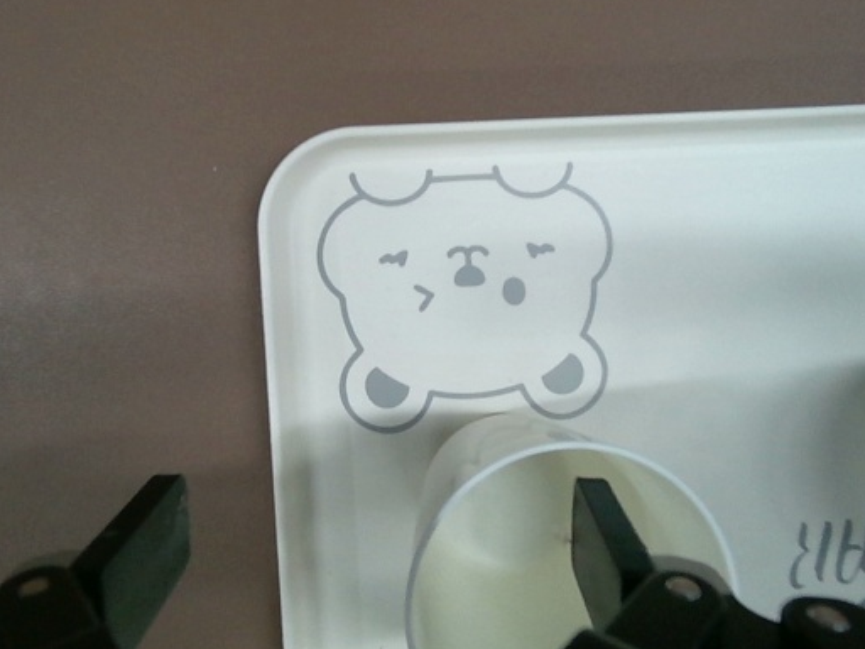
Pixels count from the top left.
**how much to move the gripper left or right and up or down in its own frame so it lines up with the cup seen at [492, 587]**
35 millimetres to the right / 54 millimetres down

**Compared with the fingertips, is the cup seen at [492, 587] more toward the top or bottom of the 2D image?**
bottom

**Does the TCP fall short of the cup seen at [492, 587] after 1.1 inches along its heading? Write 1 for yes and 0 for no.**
1

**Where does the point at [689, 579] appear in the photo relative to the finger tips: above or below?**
below

